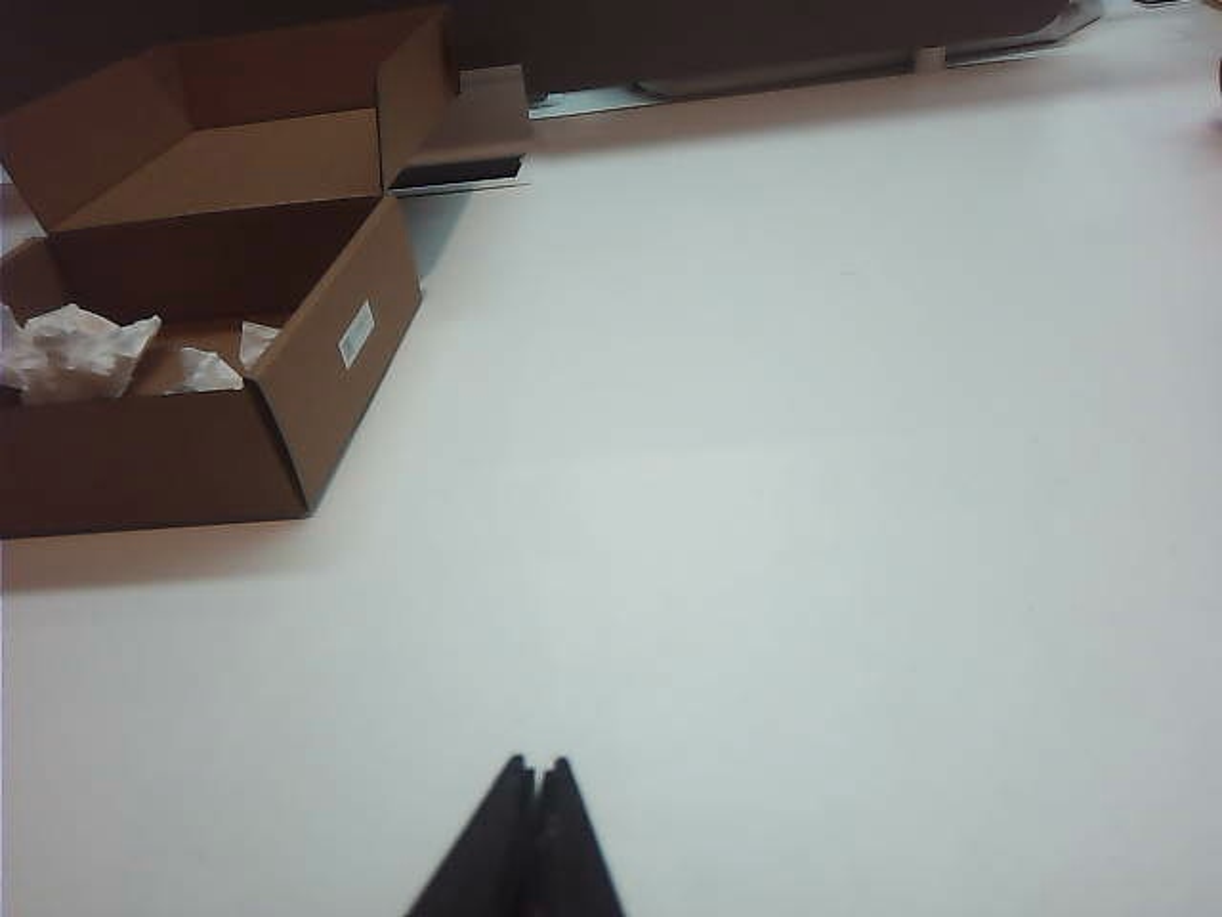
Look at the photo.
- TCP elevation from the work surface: 12.1 cm
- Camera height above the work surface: 20.7 cm
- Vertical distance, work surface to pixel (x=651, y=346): 0.0 cm
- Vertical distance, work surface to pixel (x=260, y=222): 5.4 cm
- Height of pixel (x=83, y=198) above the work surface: 6.0 cm
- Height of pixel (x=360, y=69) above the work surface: 8.1 cm
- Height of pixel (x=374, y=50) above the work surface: 9.1 cm
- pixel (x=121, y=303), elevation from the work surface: 1.8 cm
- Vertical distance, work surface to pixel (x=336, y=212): 5.5 cm
